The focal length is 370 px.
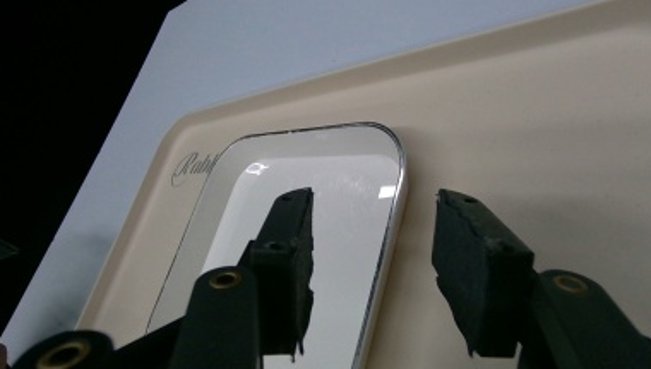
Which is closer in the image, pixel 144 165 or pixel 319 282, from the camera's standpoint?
pixel 319 282

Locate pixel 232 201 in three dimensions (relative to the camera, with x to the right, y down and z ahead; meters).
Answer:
(-0.064, 0.012, 0.256)

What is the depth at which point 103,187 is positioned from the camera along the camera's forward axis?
0.434 meters

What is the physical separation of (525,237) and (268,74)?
0.233 m

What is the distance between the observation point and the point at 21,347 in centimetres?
39.5

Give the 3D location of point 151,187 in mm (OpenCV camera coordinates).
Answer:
(-157, 3, 340)

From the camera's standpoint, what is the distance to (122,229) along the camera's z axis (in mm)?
326

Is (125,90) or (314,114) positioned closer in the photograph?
(314,114)

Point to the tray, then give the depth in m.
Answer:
[576, 129], 0.133 m

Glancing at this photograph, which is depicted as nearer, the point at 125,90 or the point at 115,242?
the point at 115,242

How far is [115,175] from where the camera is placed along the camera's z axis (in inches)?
16.88

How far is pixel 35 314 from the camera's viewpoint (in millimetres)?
405

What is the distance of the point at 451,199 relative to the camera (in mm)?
94

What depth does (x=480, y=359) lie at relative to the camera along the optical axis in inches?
4.85

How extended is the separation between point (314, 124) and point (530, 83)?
12.2 centimetres

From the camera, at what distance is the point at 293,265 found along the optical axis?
72 mm

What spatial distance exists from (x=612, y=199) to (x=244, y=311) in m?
0.121

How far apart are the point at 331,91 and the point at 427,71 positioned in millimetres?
64
